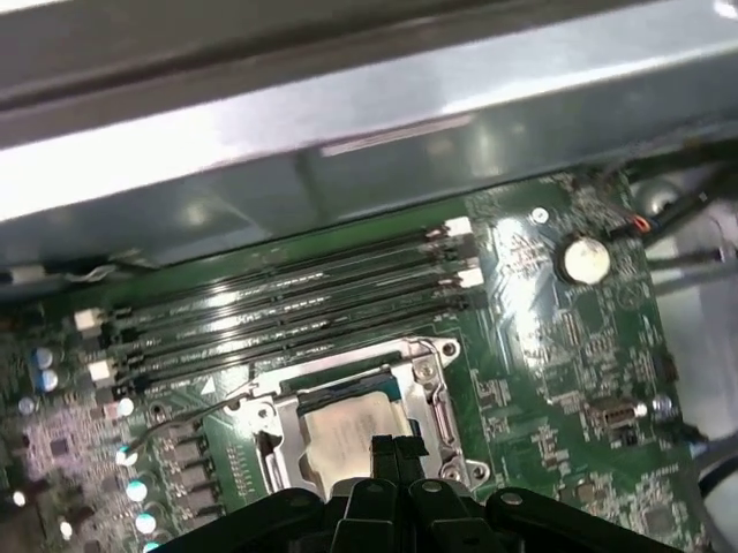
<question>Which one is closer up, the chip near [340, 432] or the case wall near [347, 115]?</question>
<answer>the case wall</answer>
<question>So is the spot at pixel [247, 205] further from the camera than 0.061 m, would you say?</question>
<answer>yes</answer>
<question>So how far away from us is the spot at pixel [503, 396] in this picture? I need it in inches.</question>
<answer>approx. 7.8 in</answer>
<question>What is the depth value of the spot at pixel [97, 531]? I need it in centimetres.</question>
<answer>approx. 19.0 cm</answer>
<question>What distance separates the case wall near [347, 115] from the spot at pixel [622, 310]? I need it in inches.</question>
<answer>approx. 6.9 in</answer>
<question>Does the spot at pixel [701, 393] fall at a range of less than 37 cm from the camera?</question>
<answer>yes</answer>
